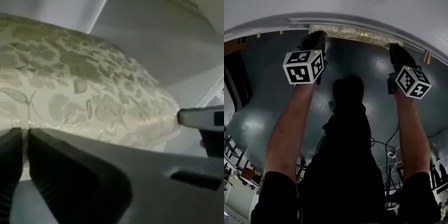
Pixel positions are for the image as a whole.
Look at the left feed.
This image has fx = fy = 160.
- distance between the cushion at pixel (54, 86) and point (122, 19) (cm): 64
- the cushion at pixel (54, 86) camera range (cm): 13
- deeper of point (34, 141) and point (153, 30): point (153, 30)
- point (81, 64) or point (98, 166) farther away: point (81, 64)
- viewer distance to point (122, 19) (cm): 65
- measured depth of point (71, 120) (cm): 13
- point (173, 69) distance to camera (cm): 57
- point (153, 30)–point (81, 64) distance (cm): 52
